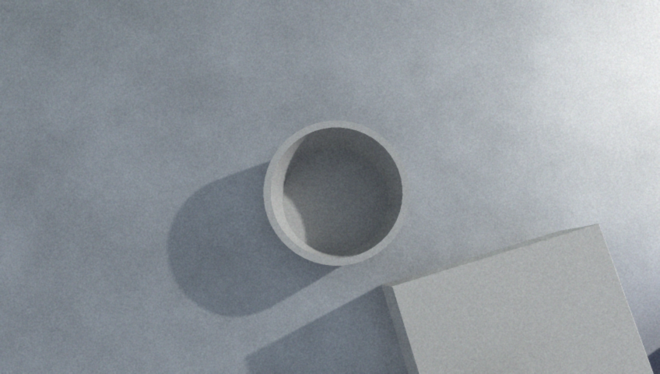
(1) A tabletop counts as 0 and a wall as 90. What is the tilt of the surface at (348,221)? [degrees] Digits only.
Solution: 0
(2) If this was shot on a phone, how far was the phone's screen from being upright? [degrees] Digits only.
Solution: 82
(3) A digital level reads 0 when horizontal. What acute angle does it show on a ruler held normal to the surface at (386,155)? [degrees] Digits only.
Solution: 6
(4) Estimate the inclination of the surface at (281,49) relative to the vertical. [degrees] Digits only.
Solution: 90
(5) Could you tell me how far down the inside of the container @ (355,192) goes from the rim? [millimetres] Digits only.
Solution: 33
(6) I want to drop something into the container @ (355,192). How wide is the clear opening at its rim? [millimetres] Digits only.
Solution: 67
